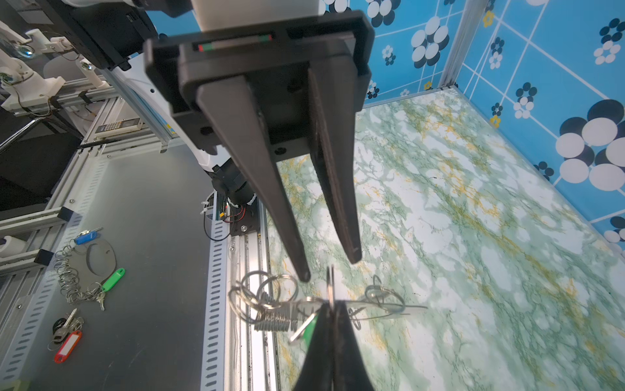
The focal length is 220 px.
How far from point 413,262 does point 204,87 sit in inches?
18.94

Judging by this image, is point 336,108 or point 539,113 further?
point 539,113

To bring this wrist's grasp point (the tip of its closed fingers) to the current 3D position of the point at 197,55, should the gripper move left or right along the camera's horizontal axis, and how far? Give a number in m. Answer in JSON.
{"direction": "left", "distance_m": 0.058}

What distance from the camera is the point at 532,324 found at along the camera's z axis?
0.401 metres

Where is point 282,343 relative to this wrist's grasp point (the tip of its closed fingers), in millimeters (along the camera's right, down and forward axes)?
(-88, 218, 310)

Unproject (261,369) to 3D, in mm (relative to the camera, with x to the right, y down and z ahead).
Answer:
(-122, 297, 383)

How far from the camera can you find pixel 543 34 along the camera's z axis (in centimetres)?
52.5

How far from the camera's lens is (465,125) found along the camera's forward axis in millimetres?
678

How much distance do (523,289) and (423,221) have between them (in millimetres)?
216

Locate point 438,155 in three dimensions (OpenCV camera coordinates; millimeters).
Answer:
(309, -91, 624)

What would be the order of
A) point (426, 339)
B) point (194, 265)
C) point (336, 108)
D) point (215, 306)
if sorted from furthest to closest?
point (194, 265) → point (215, 306) → point (426, 339) → point (336, 108)

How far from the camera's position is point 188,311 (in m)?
0.451

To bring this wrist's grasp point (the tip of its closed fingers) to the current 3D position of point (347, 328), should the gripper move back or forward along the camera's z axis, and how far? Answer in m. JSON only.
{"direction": "back", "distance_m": 0.019}

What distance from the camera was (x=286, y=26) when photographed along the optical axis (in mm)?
104

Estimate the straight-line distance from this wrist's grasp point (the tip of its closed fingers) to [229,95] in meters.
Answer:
0.098

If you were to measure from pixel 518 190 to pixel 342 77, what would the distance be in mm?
646

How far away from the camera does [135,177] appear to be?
0.683 m

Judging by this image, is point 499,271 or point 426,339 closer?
point 426,339

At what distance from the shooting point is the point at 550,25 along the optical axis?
50.9 centimetres

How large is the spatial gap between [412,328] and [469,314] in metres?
0.112

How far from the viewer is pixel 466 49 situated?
2.418 ft

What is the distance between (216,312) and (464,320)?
48.2cm

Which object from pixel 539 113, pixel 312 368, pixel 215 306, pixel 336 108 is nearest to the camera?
pixel 312 368

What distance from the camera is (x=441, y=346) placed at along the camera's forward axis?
39.1 centimetres

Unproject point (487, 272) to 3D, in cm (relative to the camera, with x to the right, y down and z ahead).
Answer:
(32.4, 16.1, 45.2)

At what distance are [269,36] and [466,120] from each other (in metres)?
0.757
